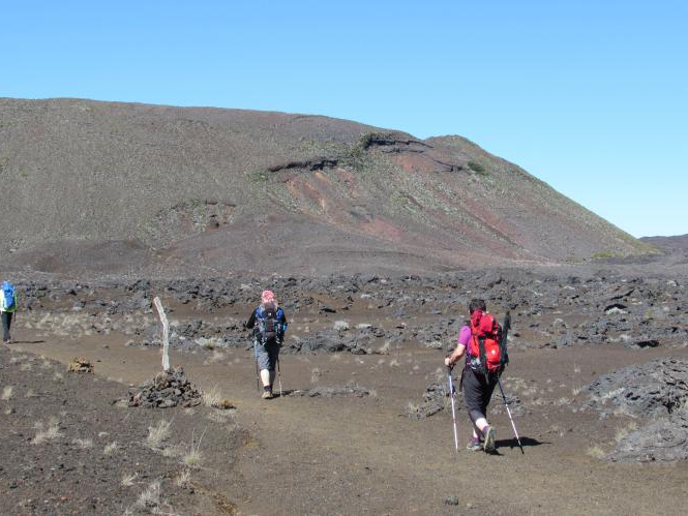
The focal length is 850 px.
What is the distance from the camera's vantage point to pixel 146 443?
8.90m

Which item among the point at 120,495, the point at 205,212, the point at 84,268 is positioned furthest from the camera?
the point at 205,212

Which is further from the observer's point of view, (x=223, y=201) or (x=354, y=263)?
(x=223, y=201)

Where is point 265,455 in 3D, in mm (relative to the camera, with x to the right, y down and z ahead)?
(-862, 2165, 9279)

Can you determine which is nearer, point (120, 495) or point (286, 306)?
point (120, 495)

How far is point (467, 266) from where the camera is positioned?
60712mm

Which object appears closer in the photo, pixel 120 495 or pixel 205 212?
pixel 120 495

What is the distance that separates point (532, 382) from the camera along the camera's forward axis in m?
14.6

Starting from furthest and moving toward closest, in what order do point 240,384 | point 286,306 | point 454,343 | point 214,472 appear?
point 286,306 → point 454,343 → point 240,384 → point 214,472

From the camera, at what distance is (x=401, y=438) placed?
10.7 metres

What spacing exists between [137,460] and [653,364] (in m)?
7.61

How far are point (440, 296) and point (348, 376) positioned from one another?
19900mm

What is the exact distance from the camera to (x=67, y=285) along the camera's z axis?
3806 cm

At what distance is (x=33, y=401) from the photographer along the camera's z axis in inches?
423

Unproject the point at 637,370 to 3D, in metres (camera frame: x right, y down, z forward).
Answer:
(4.21, 1.62, 12.22)

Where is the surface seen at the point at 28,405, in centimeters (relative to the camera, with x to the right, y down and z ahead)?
(-388, 182, 1037)

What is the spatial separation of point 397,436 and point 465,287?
2936 cm

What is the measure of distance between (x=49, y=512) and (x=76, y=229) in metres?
58.8

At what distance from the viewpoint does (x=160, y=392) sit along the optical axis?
1164 cm

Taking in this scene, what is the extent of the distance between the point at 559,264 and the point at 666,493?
2605 inches

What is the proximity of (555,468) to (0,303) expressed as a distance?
609 inches

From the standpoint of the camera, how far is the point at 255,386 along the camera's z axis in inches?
607

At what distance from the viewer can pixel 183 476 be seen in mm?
7662
